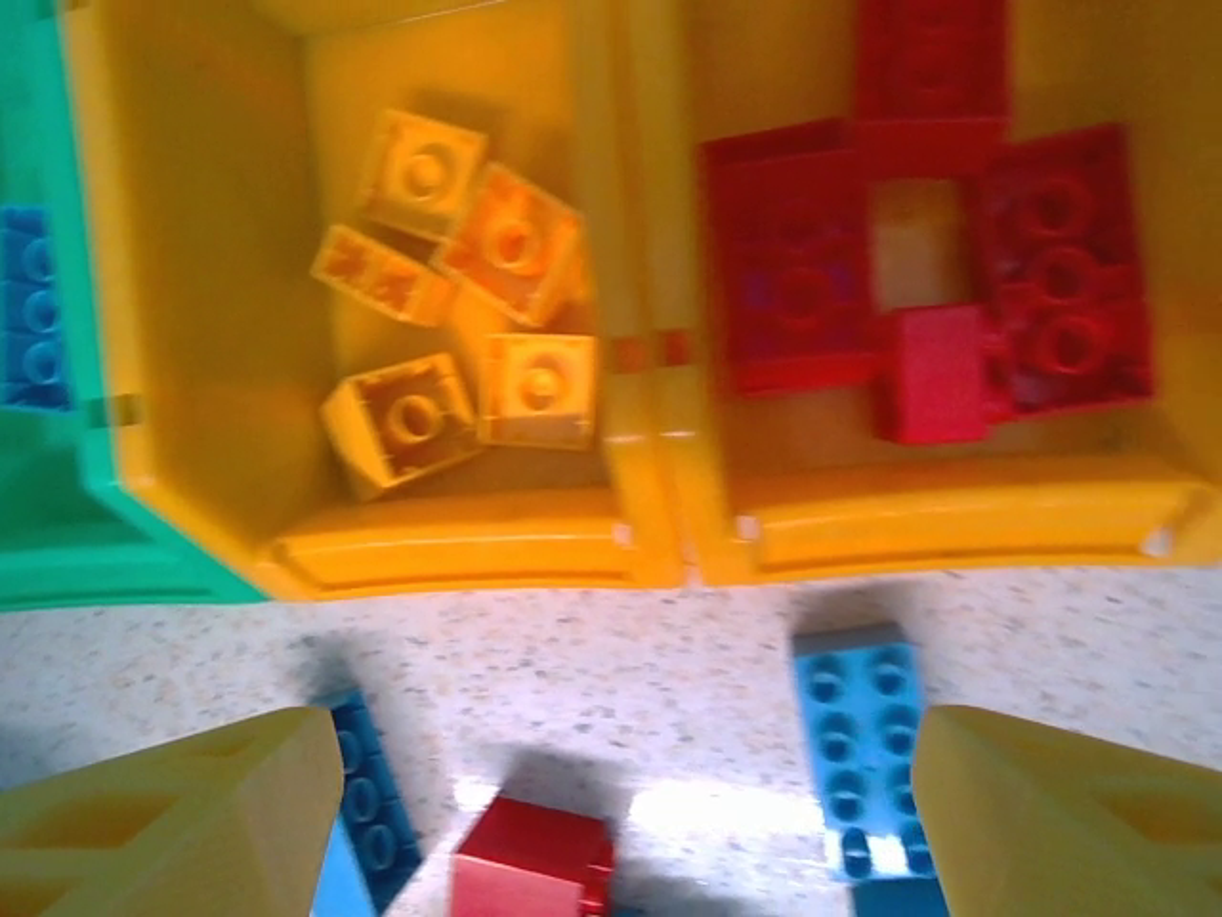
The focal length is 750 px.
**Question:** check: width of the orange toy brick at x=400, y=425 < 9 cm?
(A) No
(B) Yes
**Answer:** B

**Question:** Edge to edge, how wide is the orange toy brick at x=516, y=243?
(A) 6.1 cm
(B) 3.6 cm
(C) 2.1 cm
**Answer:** B

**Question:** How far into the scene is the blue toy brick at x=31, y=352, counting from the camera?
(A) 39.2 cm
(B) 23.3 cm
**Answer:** B

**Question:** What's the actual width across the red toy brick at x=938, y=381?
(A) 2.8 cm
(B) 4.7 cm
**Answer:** A

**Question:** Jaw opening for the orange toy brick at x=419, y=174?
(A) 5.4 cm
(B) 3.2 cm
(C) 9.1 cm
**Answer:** B

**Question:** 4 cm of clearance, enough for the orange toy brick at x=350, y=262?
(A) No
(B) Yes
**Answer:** B

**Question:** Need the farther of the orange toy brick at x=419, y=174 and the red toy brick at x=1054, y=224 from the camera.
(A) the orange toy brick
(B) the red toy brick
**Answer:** A

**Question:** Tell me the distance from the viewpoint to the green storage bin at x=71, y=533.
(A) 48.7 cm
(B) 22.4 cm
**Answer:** B

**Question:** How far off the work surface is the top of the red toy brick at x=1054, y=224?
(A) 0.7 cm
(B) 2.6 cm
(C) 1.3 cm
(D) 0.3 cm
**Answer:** B

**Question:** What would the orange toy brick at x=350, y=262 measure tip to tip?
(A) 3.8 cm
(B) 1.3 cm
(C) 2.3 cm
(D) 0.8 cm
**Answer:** A

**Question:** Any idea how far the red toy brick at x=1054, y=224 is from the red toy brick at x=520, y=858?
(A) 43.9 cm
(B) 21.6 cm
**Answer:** B

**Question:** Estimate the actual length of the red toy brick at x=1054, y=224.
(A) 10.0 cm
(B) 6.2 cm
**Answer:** B

